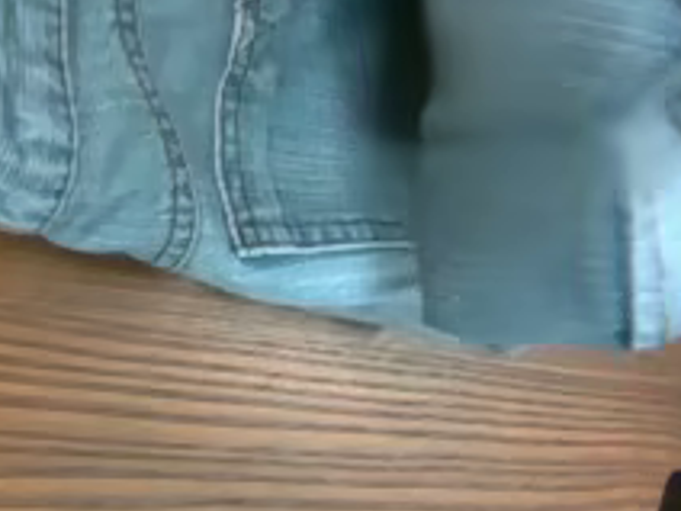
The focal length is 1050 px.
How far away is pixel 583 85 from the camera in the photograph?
0.710 ft

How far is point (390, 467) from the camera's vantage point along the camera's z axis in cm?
39.2

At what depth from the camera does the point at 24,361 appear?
0.297 m

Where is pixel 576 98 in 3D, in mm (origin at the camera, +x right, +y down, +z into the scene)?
(46, -32, 218)

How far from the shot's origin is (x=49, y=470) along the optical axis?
305mm

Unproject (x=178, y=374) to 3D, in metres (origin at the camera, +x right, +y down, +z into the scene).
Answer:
(-0.052, 0.037, 0.331)

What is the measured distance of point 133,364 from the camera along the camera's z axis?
320mm

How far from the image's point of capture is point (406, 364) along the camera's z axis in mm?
393

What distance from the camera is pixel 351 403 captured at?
1.242 ft

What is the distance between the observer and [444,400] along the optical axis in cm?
40.8

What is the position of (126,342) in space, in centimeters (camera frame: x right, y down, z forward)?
(-6.6, 2.7, 31.8)

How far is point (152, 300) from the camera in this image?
1.059ft
